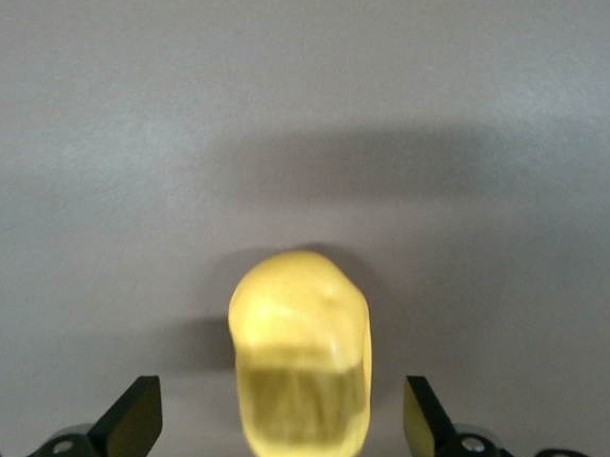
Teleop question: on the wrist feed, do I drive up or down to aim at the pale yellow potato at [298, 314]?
Up.

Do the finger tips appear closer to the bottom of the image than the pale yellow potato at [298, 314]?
Yes.

